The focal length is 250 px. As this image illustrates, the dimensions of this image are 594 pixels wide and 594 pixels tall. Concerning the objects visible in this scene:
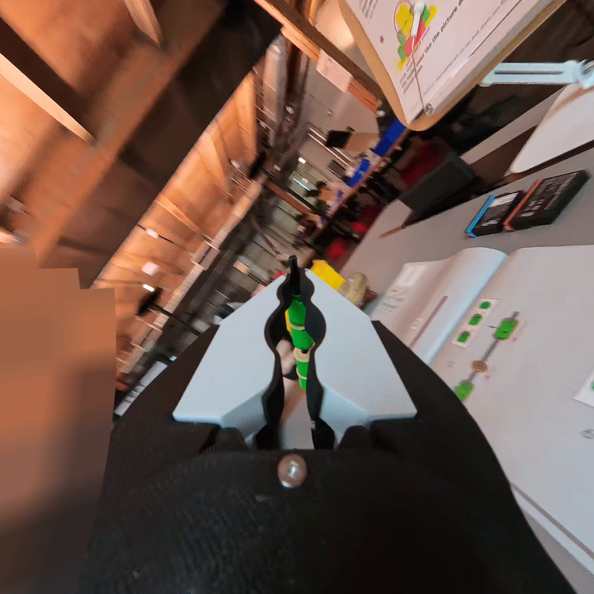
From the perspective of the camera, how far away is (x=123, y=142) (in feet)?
8.75

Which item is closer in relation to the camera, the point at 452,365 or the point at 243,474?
the point at 243,474

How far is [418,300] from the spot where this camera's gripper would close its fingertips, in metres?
0.24

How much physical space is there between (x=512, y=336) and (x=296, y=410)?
14.73 inches

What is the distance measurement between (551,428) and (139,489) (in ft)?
0.65

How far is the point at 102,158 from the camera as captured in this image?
8.655 ft

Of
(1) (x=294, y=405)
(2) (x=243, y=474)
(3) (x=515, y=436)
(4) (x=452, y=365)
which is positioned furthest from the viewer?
(1) (x=294, y=405)

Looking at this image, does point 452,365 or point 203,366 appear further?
point 452,365

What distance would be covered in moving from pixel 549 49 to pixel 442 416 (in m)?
4.03

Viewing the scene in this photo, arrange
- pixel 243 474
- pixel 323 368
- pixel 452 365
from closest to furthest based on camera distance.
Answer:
pixel 243 474 → pixel 323 368 → pixel 452 365

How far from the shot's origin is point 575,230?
0.20 m

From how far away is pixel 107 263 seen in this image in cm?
305.1

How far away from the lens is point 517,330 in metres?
0.19

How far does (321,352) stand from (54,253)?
378.9 centimetres

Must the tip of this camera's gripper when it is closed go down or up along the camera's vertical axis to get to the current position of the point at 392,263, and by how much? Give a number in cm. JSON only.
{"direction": "up", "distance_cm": 5.4}

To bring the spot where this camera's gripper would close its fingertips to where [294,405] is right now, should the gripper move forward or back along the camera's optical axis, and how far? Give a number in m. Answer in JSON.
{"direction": "forward", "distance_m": 0.343}

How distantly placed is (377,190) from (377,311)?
3285mm

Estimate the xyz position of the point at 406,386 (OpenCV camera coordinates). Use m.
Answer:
(0.031, 0.026, 0.071)

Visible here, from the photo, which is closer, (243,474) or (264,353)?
(243,474)

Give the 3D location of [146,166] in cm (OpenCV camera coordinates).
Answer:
(-166.0, -143.8, 274.3)

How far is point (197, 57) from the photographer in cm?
270.3

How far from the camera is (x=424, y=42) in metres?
0.27

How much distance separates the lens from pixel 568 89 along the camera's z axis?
0.32 m

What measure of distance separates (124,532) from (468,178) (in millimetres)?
535

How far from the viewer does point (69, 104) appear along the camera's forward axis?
8.000 feet

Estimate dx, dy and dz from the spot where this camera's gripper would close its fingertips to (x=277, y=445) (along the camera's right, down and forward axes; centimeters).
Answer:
(-3.3, 28.1, 29.5)

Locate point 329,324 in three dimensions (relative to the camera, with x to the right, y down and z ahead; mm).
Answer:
(12, 11, 94)
